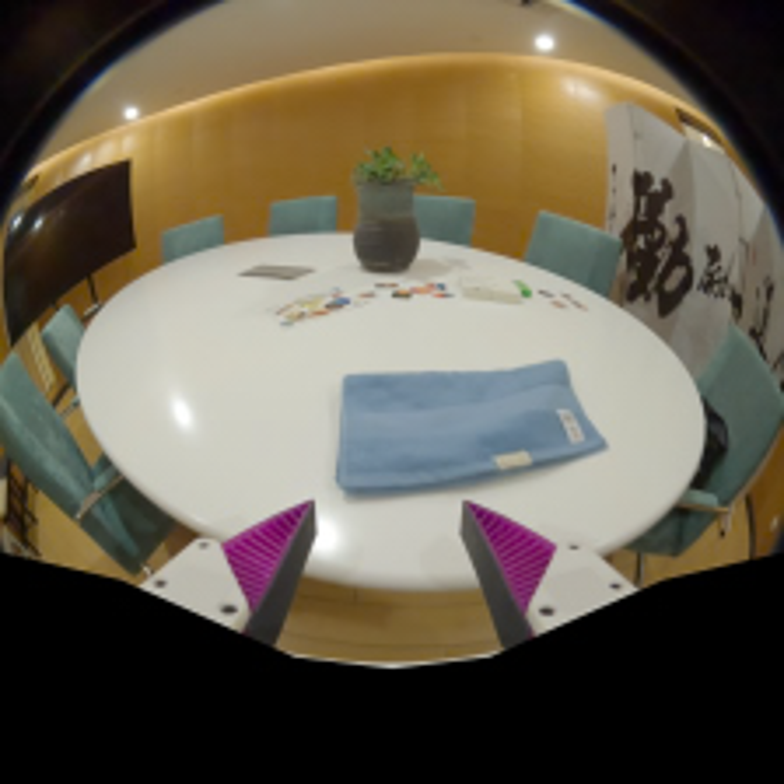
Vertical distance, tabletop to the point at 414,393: 0.7 in
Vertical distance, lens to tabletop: 10.4 in
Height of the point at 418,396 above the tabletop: 0.7 in
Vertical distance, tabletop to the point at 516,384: 0.9 in
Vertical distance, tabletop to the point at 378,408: 0.7 in
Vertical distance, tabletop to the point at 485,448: 1.0 in
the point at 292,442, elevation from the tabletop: 0.0 in
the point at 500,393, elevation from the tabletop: 0.8 in
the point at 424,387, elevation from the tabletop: 0.8 in
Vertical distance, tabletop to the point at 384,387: 0.8 in
